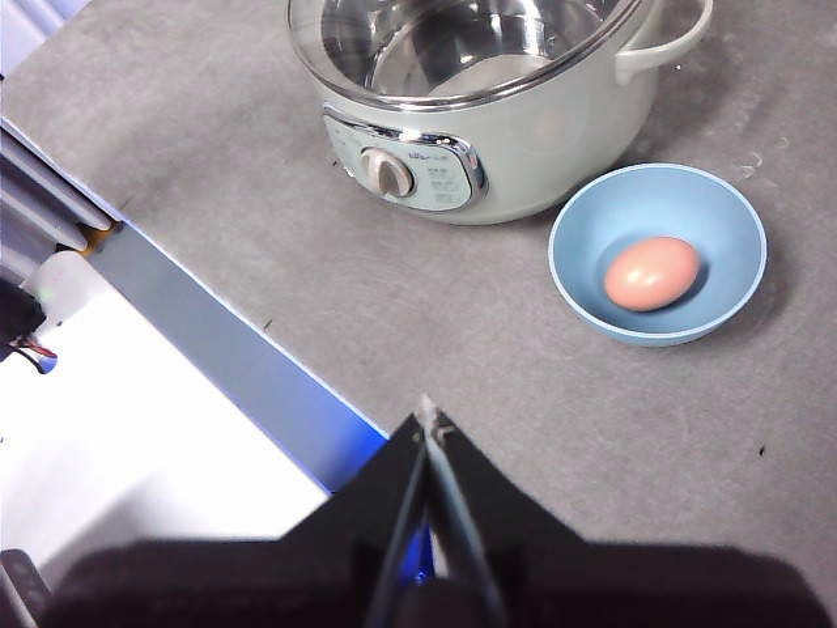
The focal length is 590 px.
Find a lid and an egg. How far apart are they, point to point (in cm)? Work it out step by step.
Lid: pixel (423, 55), depth ≈ 47.4 cm
Egg: pixel (651, 274), depth ≈ 36.1 cm
Offset in the image plane ≈ 23.0 cm
Depth offset = 47.4 - 36.1 = 11.3 cm
Straight-line distance = sqrt(offset in the image plane^2 + depth offset^2) = sqrt(23.0^2 + 11.3^2) = 25.6 cm
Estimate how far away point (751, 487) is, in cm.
33.1
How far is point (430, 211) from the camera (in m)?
0.406
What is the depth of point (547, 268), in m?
0.421
